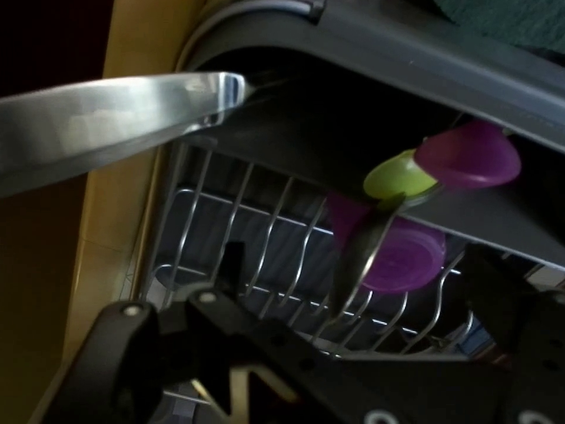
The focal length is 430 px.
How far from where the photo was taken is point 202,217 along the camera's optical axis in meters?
0.345

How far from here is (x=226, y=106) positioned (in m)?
0.164

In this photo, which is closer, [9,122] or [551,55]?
[9,122]

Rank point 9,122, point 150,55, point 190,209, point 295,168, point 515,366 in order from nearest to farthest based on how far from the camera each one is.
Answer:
point 515,366 < point 9,122 < point 295,168 < point 150,55 < point 190,209

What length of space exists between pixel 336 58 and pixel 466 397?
107 mm

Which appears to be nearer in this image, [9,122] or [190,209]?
[9,122]

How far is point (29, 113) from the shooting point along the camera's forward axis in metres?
0.116

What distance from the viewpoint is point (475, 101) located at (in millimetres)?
159

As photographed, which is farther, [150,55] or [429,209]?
[150,55]

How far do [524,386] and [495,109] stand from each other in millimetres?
116

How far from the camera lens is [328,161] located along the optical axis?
0.613 feet

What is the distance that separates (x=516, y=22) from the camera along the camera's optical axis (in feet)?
0.710

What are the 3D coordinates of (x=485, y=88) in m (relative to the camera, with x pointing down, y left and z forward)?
(-0.050, -0.082, 0.178)

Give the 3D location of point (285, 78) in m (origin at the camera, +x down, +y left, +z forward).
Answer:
(-0.055, -0.001, 0.179)

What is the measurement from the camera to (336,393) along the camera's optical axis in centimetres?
7.4

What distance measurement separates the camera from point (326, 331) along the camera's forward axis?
44.3 centimetres

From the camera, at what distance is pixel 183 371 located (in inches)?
4.58

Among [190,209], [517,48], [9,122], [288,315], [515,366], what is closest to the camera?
[515,366]

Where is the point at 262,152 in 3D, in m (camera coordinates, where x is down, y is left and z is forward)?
(-0.025, 0.008, 0.177)

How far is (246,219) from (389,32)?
20.4 centimetres

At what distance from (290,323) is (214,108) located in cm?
31.4

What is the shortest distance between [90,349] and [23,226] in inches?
57.51

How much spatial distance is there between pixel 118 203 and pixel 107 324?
32.2cm
